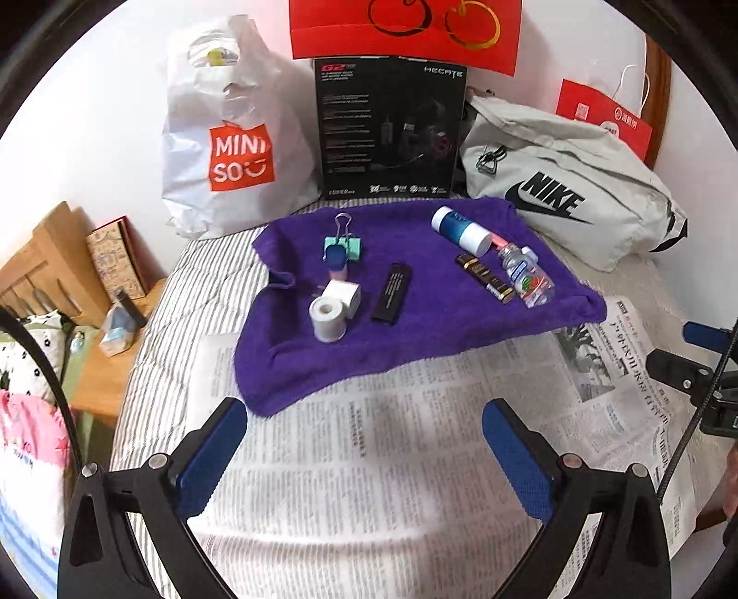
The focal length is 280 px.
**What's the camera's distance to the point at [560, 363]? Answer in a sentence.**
It's about 237 millimetres away.

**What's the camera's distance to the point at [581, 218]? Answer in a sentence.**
It's about 299 millimetres away.

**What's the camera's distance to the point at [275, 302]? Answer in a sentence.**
It's about 246 millimetres away.

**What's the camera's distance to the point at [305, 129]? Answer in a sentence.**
It's about 343 millimetres away.

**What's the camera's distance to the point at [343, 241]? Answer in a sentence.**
It's about 319 millimetres away.

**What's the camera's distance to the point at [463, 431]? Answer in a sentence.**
It's about 205 millimetres away.

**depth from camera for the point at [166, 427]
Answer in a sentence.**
I'd estimate 204 millimetres.

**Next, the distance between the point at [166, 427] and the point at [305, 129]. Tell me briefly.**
Roughly 419 millimetres in a straight line.

